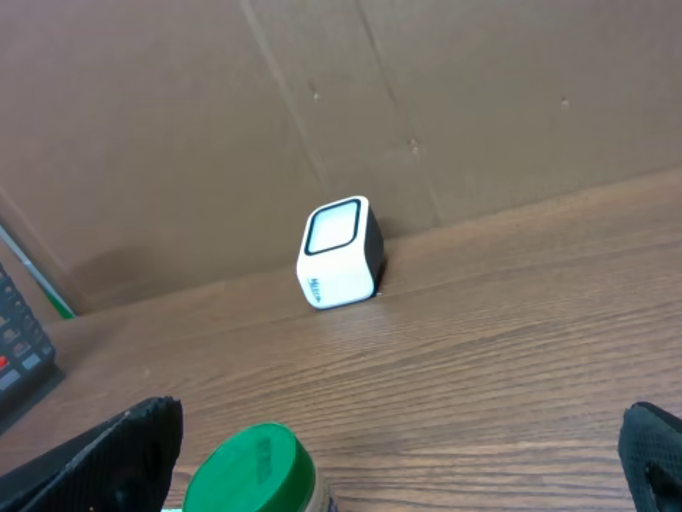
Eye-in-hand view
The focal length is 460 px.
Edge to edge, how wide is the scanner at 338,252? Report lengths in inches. approx. 4.3 inches
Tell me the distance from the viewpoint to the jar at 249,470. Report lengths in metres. approx. 0.244 metres
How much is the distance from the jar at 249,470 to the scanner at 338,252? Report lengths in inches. approx. 12.2 inches
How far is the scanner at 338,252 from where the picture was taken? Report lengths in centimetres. approx. 52.9 centimetres
